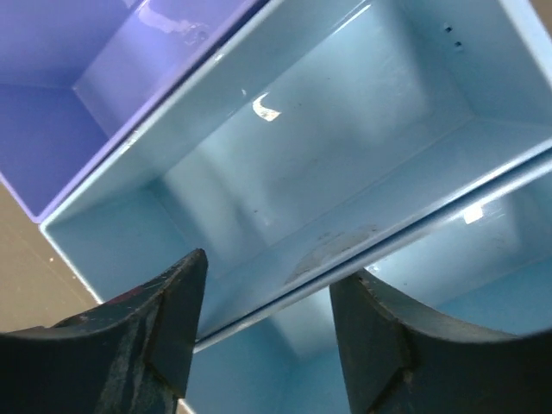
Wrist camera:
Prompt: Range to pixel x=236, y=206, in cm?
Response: 18.9

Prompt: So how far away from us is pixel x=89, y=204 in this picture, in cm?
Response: 15.1

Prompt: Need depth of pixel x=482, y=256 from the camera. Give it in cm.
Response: 16.5

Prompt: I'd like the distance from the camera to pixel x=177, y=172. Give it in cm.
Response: 19.2

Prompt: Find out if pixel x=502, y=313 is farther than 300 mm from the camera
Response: Nope

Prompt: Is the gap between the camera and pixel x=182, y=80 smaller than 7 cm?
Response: Nope

